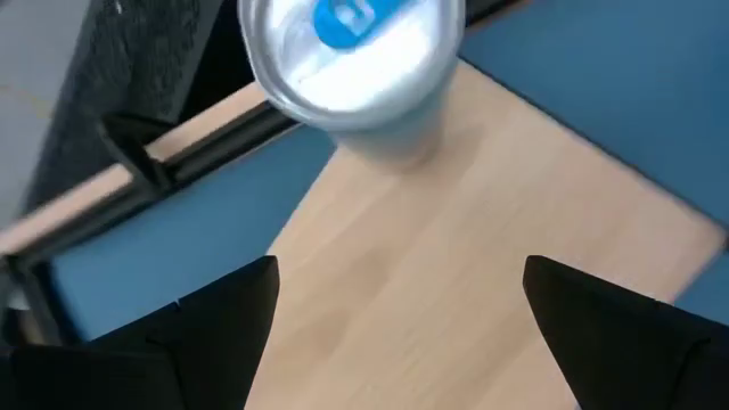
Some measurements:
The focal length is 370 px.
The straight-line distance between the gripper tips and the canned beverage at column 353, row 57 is 6.1 centimeters.
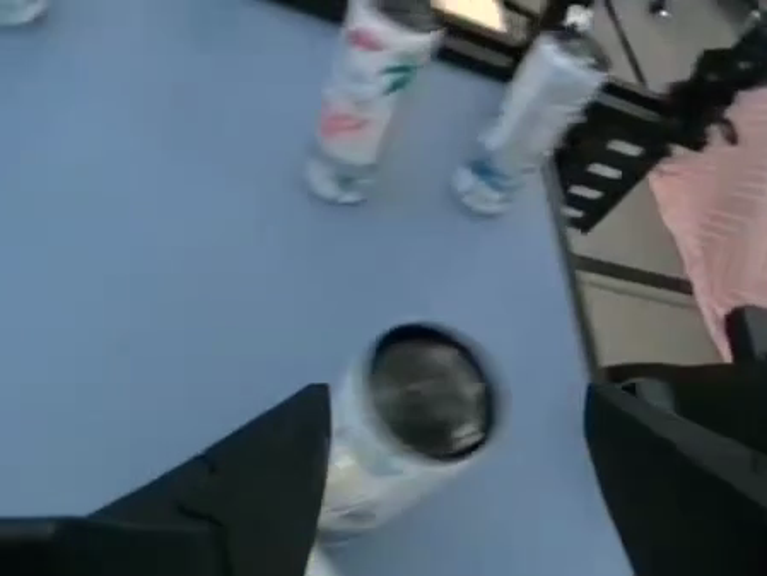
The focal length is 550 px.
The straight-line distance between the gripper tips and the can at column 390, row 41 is 28.5 centimeters.
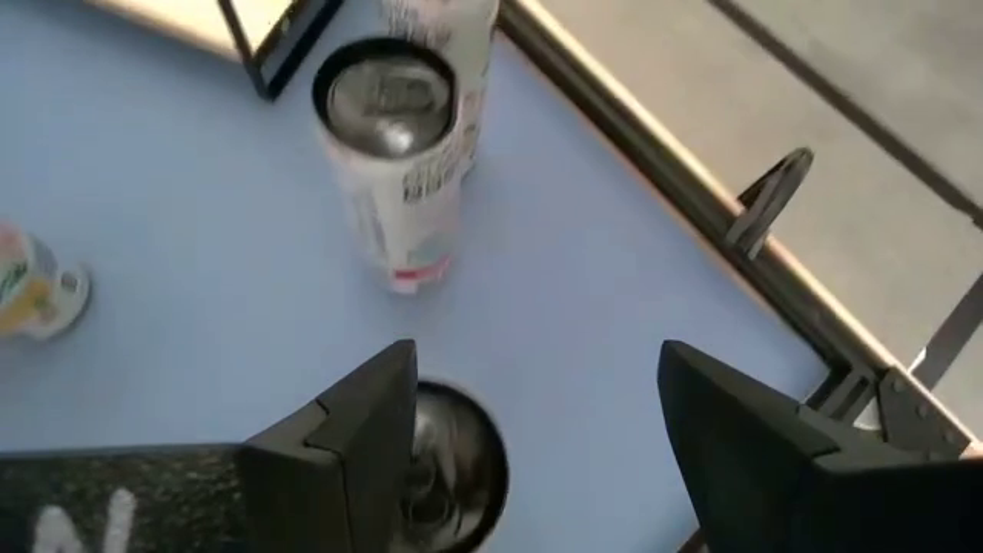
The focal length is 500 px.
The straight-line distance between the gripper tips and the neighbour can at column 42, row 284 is 28.7 centimeters.
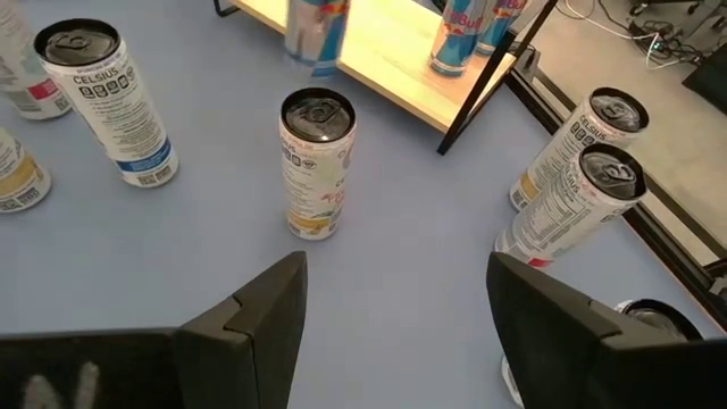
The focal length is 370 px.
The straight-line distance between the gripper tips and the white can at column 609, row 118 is 30.7 centimeters.
